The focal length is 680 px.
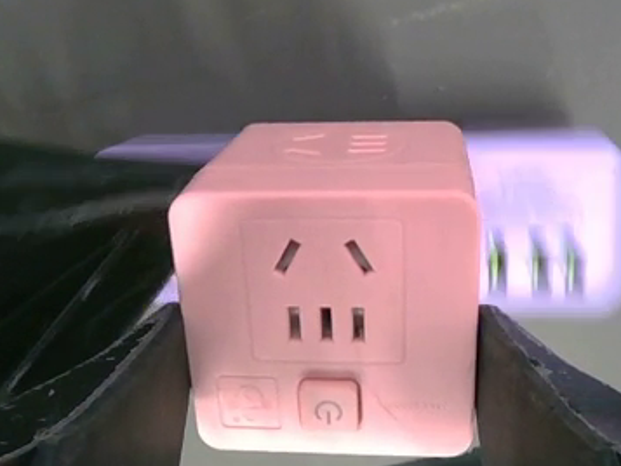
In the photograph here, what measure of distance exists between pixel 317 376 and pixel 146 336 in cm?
3.6

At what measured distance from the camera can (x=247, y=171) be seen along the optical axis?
0.464ft

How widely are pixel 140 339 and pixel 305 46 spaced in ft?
0.431

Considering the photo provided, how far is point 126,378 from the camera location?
0.102m

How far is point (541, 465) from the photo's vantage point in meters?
0.094

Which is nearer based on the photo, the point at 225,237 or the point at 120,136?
the point at 225,237

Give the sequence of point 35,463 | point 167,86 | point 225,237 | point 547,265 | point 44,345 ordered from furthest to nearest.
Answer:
point 167,86 > point 547,265 > point 44,345 > point 225,237 > point 35,463

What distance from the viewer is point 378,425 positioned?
0.460 ft

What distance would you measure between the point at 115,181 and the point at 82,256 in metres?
0.020

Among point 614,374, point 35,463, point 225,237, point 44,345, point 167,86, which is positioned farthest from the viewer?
point 614,374

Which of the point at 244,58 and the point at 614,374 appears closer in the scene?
the point at 244,58

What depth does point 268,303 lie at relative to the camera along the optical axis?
132 millimetres

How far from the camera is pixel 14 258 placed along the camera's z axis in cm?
15.2

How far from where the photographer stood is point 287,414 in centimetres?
14.1

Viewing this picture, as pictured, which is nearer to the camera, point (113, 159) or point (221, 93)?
point (113, 159)

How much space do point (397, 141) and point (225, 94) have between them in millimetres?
92

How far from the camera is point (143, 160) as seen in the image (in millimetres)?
181

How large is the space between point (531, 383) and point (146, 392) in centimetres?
6.0

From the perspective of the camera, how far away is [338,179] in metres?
0.133

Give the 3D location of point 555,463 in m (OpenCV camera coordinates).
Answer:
(0.032, 0.030, 0.088)

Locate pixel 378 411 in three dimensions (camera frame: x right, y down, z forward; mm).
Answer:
(14, 36, 139)

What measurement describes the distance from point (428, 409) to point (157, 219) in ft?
0.278

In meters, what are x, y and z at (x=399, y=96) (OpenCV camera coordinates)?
(0.030, -0.046, 0.227)
